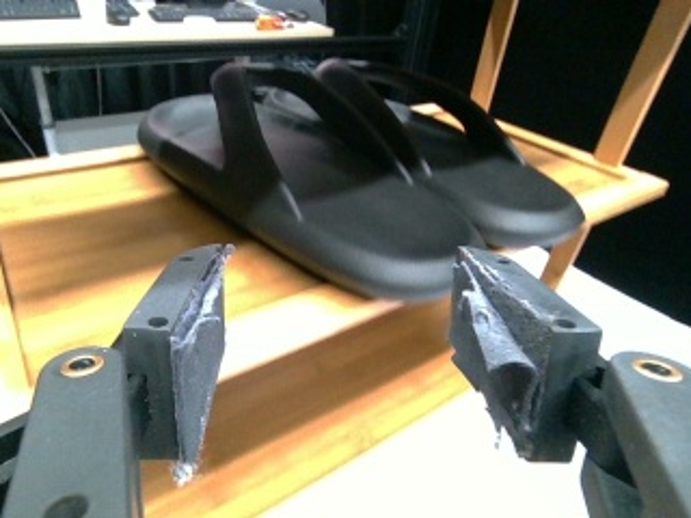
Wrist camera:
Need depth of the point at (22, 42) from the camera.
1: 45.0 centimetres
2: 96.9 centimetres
2

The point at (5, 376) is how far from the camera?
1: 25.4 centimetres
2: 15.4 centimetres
2

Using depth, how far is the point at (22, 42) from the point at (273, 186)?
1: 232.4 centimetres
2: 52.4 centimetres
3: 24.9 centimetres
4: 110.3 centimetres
4

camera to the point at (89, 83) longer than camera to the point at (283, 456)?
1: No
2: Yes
2

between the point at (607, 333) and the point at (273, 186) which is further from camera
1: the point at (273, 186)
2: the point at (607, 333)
2

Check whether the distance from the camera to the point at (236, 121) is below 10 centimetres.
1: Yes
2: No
2

